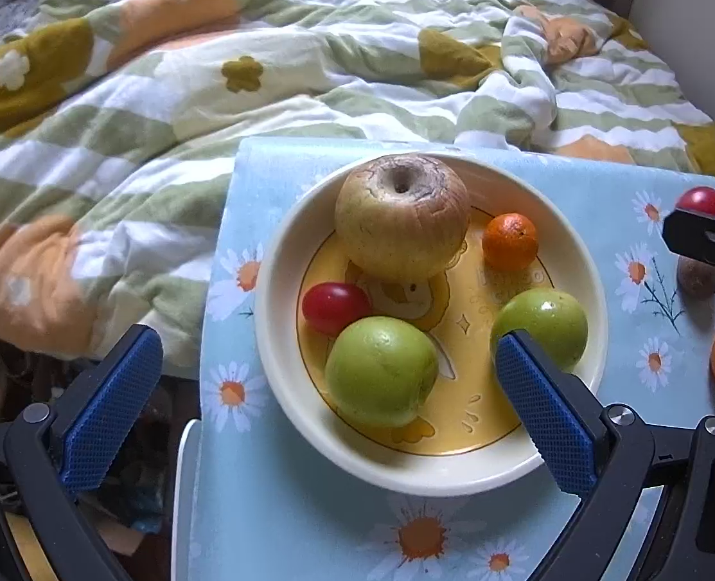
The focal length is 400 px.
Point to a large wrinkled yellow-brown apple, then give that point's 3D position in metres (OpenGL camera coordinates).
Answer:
(401, 214), at (0.020, 0.035, -0.181)

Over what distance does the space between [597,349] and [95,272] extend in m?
0.51

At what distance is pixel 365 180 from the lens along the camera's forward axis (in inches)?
7.68

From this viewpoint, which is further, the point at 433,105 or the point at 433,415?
the point at 433,105

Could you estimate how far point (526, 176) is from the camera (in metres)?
0.29

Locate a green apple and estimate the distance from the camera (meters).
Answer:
[381, 370], 0.164 meters

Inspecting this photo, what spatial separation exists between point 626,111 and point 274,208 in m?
0.77

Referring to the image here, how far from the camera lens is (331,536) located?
18.2cm

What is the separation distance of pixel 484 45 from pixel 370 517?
0.79m

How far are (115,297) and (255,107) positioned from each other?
1.143 feet

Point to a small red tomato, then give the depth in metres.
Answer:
(336, 308), 0.202 metres

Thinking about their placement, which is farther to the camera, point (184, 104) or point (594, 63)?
point (594, 63)

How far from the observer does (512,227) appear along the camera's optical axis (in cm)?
22.1

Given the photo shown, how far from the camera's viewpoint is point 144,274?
0.41 m

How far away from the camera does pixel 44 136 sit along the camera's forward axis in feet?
1.41

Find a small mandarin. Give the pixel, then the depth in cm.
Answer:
[510,240], 22.0 cm

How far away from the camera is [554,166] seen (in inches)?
11.64

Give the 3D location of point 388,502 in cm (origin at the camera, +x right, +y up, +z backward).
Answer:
(1.8, -11.6, -19.2)

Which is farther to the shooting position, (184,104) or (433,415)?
(184,104)

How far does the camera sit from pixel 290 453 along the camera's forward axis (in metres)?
0.20

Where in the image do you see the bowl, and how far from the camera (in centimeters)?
(436, 472), 17.9 centimeters

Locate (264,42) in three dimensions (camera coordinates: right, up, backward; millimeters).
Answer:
(-147, 392, -532)
